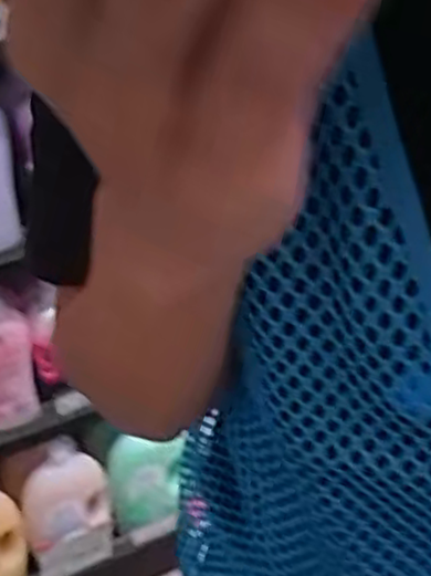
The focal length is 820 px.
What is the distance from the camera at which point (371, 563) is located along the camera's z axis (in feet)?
1.17

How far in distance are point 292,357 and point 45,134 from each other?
0.529 feet

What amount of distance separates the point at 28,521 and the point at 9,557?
0.08 m

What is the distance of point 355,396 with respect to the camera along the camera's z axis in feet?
0.96

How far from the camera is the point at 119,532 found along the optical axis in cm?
152.1

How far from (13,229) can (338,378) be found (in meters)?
0.93

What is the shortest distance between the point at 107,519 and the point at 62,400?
0.28m

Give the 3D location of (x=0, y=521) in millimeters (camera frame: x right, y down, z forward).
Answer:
(-380, 413, 1399)

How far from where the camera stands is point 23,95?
115.4cm

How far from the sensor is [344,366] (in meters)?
0.29

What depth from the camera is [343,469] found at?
0.31 meters

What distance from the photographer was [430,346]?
0.882ft

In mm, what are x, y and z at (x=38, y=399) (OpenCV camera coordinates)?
(-297, 187, 1346)

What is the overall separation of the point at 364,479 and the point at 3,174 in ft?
2.98

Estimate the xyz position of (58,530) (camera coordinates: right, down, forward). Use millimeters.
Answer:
(-284, 439, 1440)

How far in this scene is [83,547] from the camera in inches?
58.33

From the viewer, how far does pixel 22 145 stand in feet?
3.72
